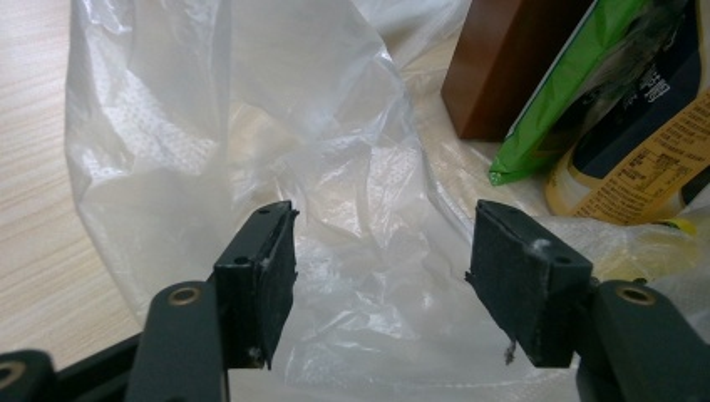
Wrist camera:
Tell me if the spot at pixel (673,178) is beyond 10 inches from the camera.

Nope.

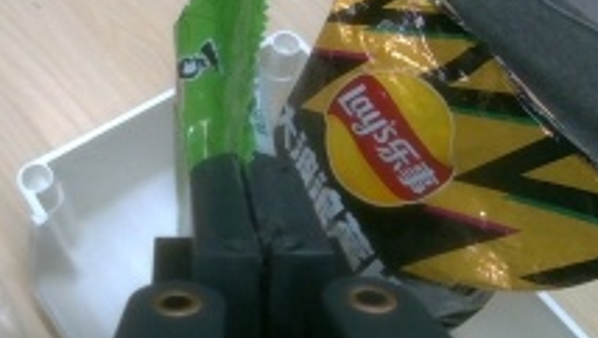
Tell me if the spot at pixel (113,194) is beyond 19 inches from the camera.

Nope.

